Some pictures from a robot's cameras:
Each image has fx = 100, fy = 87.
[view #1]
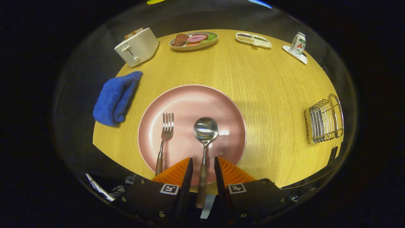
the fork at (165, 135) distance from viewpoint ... 176 millimeters.
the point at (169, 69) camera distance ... 261 millimeters.
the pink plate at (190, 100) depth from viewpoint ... 196 millimeters.
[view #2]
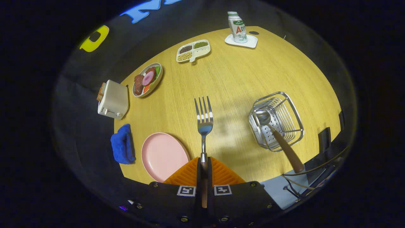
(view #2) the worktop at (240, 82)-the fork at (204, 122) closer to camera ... The fork.
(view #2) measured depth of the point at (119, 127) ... 435 millimeters.
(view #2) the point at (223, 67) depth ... 312 millimeters.
